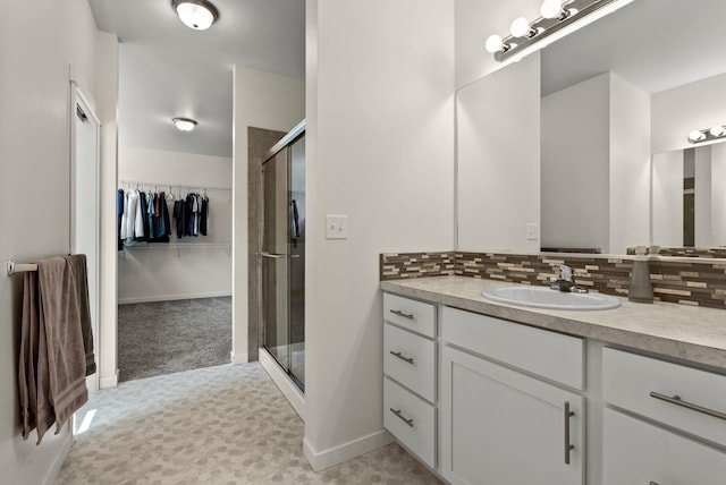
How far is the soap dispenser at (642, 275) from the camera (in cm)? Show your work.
Edges: (640, 246), (640, 303)
Real size ≈ 20.1 cm
Size in the image = 303 − 246 = 57 px
Focal length ≈ 340 px
Depth = focal length × real size / size in the image = 340 × 20.1 / 57 = 119.9 cm
